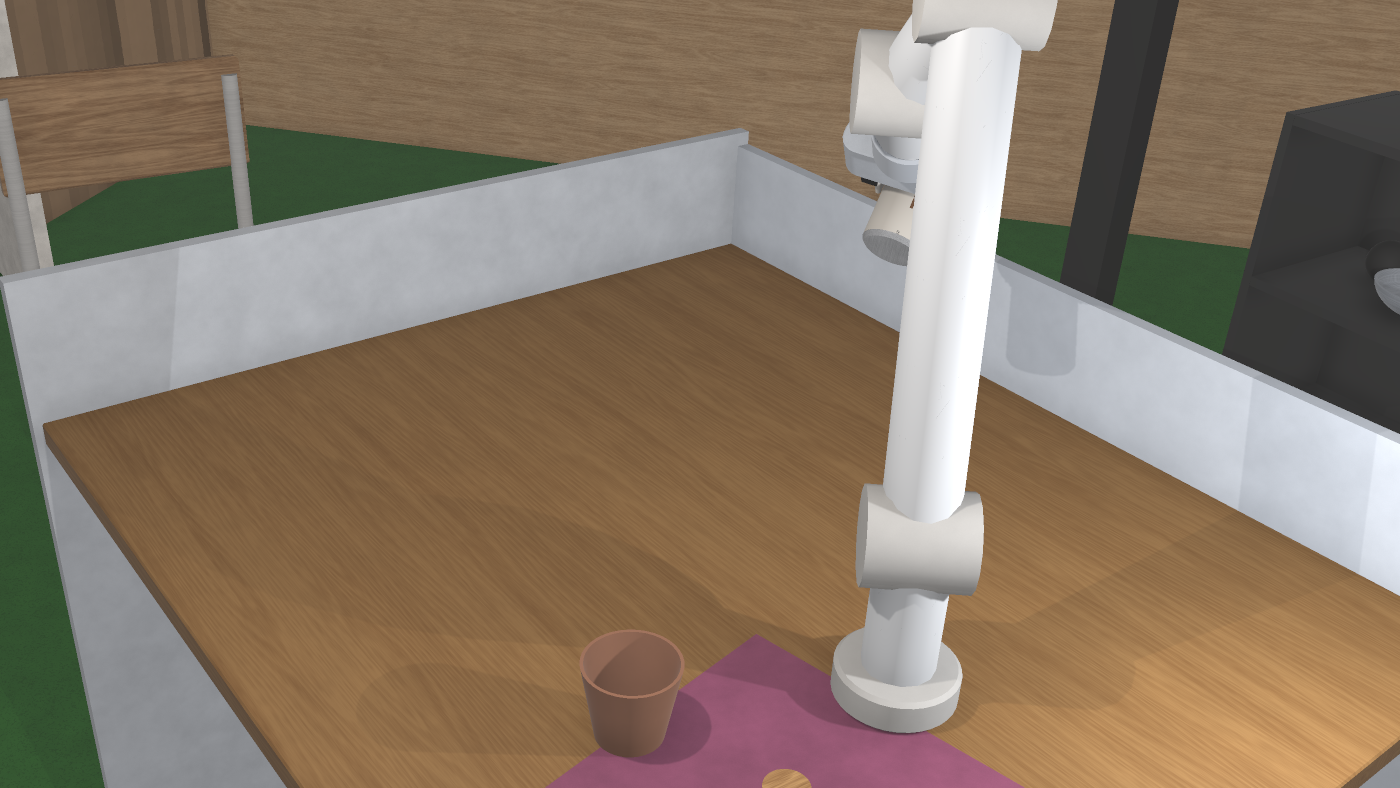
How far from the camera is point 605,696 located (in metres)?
1.128

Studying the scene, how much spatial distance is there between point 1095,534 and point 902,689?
0.403m

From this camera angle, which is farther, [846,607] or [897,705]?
[846,607]

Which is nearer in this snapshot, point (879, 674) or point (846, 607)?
point (879, 674)

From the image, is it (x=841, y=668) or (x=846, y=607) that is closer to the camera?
(x=841, y=668)

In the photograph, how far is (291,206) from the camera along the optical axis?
13.477ft

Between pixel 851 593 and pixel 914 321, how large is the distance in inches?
15.21

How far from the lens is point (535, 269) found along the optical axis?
1.949 metres

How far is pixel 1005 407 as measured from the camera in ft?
5.738

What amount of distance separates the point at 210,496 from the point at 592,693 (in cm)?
57.0

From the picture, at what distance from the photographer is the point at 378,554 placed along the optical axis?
1404mm

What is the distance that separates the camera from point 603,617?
52.55 inches

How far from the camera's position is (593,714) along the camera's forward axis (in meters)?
1.159

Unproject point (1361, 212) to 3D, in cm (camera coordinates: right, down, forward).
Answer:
(103.7, -28.4, 216.3)

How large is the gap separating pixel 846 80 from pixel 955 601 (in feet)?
10.135

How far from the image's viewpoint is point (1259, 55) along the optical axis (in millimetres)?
3963

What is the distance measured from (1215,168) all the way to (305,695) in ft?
11.828

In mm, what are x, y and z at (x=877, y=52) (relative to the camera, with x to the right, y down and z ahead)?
(148, -284, 1149)

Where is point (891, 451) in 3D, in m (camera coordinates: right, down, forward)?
(0.159, 0.048, 1.146)

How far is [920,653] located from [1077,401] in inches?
24.25

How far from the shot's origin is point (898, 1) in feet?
13.444
